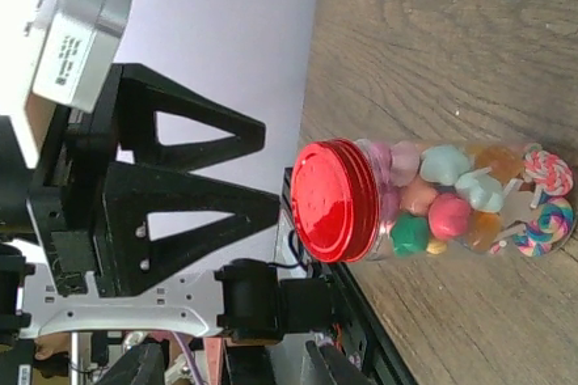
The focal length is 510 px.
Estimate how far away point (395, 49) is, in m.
0.457
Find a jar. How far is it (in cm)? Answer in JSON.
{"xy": [374, 201], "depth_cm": 23.9}
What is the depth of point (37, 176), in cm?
19.7
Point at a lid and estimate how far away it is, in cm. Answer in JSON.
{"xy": [333, 181], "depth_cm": 25.1}
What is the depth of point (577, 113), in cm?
25.7
